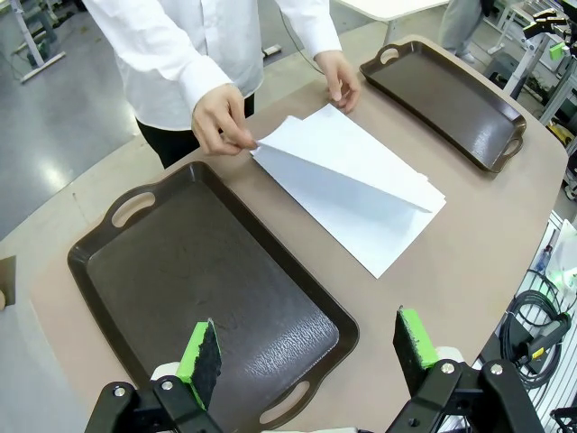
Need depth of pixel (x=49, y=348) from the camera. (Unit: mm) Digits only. 1111
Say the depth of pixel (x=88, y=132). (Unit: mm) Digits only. 1694
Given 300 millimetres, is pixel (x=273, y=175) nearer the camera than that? no
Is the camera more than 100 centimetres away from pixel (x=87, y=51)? yes
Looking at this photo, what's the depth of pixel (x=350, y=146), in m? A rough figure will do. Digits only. 0.60
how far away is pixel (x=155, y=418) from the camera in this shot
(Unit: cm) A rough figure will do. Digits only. 9
